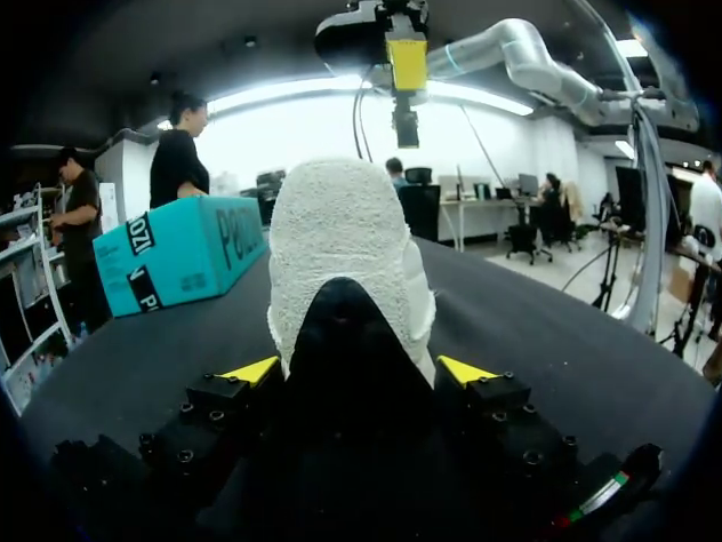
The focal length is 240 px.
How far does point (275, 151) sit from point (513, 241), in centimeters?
337.2 centimeters.

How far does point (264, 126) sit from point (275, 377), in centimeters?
345.7 centimeters.

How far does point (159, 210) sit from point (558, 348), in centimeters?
48.4 centimeters.

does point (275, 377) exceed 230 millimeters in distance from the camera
No.

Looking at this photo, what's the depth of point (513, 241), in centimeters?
276.6 centimeters.

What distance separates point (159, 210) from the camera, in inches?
10.2 inches.

